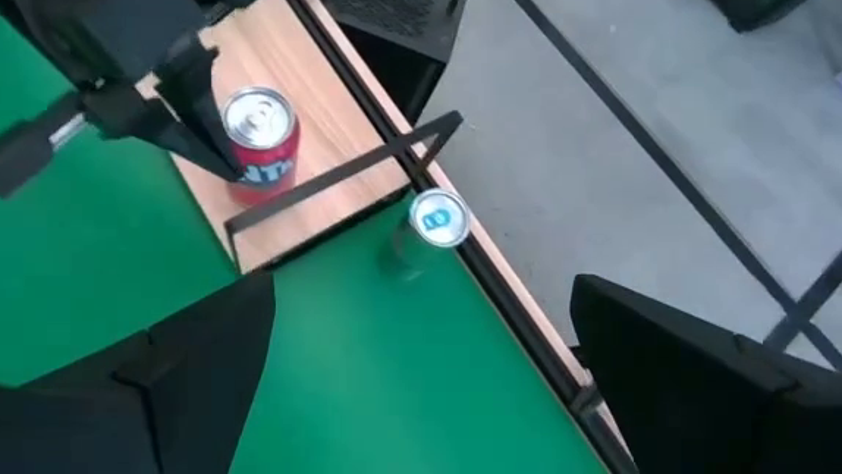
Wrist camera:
whats the distance gripper tips -> the red can at (x=258, y=135)
(Unit: inches)
=> The gap is 10.7 inches.
